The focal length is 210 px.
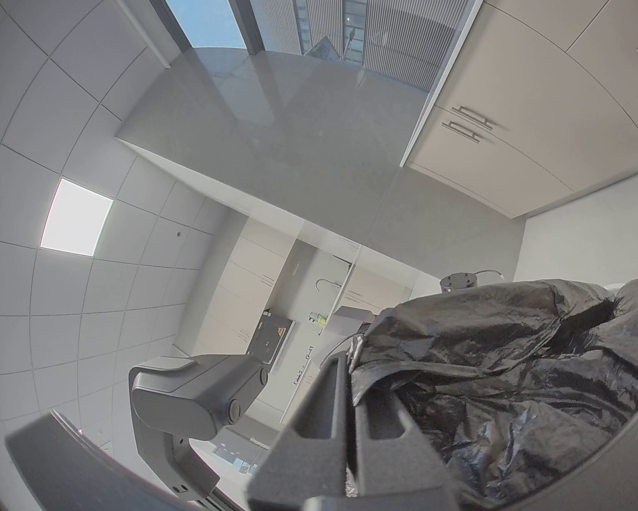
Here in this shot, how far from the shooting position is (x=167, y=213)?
6.902 ft

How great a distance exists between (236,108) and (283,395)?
315.9 cm

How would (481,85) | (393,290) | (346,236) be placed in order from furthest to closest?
1. (393,290)
2. (346,236)
3. (481,85)

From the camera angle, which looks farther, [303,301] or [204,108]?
[303,301]

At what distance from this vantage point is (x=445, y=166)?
80.6cm

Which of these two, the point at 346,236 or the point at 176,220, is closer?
the point at 346,236

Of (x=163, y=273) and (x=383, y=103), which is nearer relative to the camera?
(x=383, y=103)

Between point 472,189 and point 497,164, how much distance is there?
240 millimetres

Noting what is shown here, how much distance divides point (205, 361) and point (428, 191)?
1.055m

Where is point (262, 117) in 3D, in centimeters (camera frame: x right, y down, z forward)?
(-33.7, -76.5, 106.5)

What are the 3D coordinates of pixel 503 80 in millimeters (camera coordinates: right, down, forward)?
(471, -460, 328)

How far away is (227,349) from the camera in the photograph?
2586 mm

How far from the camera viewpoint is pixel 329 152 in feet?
3.269

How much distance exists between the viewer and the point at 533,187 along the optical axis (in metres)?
0.586

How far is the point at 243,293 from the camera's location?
264.3 centimetres

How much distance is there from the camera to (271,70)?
1105 mm

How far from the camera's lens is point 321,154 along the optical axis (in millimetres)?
1000

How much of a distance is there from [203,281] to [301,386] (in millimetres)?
1942

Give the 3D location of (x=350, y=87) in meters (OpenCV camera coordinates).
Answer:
(0.159, -0.972, 1.027)

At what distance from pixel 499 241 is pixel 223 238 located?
3.134 metres

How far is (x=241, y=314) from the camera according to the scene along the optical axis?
2.615 meters

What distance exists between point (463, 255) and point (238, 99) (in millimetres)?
1546

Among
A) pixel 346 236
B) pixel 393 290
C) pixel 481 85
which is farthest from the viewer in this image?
pixel 393 290
